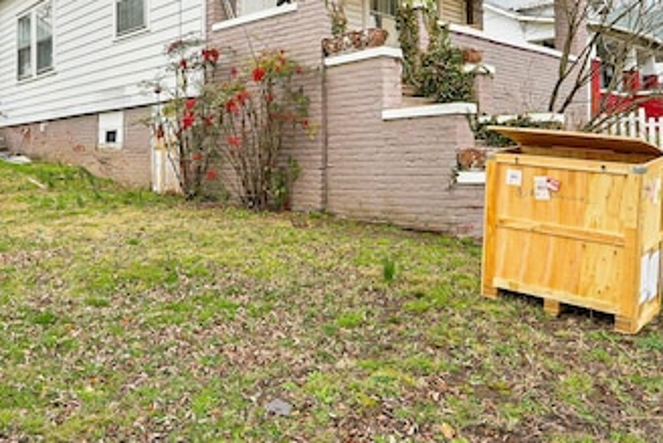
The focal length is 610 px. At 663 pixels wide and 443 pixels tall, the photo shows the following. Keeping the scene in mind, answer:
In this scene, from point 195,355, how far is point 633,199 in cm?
234

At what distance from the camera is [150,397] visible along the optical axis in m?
2.59

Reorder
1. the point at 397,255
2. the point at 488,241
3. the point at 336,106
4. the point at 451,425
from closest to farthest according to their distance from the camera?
the point at 451,425, the point at 488,241, the point at 397,255, the point at 336,106

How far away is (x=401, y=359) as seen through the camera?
310cm

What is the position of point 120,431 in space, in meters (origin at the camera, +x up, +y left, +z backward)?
(-0.80, 0.81, -2.34)

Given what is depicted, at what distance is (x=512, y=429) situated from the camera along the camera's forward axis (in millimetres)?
2593

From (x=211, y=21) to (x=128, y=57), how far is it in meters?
2.07

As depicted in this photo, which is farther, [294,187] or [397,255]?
[294,187]

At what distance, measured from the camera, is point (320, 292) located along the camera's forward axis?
13.0 feet

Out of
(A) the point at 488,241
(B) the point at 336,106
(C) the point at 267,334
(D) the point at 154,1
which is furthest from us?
(D) the point at 154,1

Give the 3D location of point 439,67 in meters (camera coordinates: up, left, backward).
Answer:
(1.67, -1.12, -6.73)

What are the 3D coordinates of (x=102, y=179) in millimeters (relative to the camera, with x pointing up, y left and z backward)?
(685, 3782, -9571)

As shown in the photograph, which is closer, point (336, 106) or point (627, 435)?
point (627, 435)

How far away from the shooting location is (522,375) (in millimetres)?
3042

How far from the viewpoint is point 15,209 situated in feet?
21.4

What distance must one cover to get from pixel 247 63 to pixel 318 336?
478 centimetres

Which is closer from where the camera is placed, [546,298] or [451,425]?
[451,425]

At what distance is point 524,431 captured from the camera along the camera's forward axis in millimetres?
2587

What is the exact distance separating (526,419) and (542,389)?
11.6 inches

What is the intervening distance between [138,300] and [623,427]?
8.13ft

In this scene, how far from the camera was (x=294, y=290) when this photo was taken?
3985mm

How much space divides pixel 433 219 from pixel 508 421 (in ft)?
11.1

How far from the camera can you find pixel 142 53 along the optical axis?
867 cm
